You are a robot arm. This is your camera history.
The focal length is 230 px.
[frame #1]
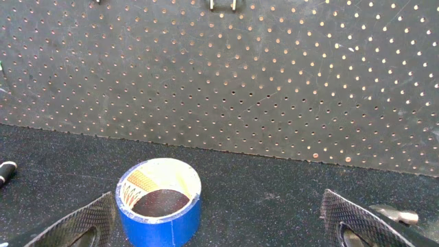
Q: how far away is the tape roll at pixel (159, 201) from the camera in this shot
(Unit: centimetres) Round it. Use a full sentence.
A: The tape roll at pixel (159, 201) sits 28 cm from the camera.
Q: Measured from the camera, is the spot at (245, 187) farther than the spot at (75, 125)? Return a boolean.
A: False
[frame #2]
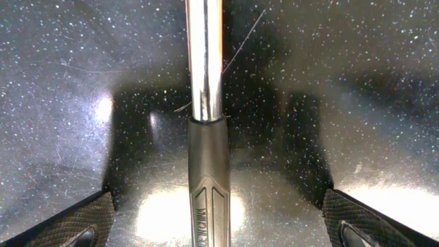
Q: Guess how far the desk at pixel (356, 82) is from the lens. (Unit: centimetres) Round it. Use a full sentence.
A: From the viewpoint of this photo, the desk at pixel (356, 82) is 8 cm away.
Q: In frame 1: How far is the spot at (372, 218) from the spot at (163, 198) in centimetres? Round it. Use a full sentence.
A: The spot at (372, 218) and the spot at (163, 198) are 25 cm apart.
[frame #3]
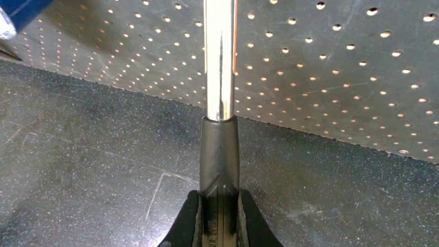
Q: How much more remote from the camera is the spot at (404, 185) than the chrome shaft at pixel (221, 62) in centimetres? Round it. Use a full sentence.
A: Measured from the camera, the spot at (404, 185) sits behind the chrome shaft at pixel (221, 62) by 16 cm.
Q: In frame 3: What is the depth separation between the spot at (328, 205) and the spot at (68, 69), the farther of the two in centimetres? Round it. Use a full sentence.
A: The range offset of the spot at (68, 69) beyond the spot at (328, 205) is 9 cm.
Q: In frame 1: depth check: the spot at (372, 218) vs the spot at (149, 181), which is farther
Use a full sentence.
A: Of the spot at (372, 218) and the spot at (149, 181), the one farther from the camera is the spot at (149, 181).
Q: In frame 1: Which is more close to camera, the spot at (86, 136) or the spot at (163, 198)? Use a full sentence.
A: Of the spot at (86, 136) and the spot at (163, 198), nearest the camera position is the spot at (163, 198).
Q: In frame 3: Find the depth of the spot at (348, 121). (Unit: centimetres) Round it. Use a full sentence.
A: Along the camera's viewing axis, the spot at (348, 121) is 22 cm out.
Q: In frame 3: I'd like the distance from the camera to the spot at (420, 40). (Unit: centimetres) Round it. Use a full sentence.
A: The estimated depth of the spot at (420, 40) from the camera is 12 cm.
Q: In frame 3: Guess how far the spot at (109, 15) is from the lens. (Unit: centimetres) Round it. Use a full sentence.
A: The spot at (109, 15) sits 19 cm from the camera.
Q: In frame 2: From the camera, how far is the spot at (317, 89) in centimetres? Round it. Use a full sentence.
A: The camera is separated from the spot at (317, 89) by 8 cm.
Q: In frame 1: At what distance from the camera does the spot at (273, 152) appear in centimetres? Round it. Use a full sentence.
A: The spot at (273, 152) has a depth from the camera of 37 cm.
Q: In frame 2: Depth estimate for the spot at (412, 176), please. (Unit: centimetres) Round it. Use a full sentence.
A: The range from the camera to the spot at (412, 176) is 10 cm.
